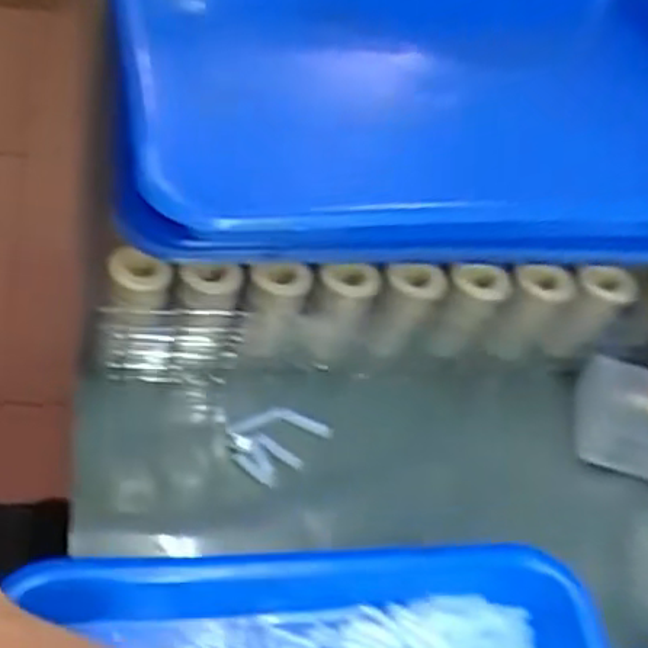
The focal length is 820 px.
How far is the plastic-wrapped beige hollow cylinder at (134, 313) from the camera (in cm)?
38.4
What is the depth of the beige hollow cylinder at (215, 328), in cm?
39.0
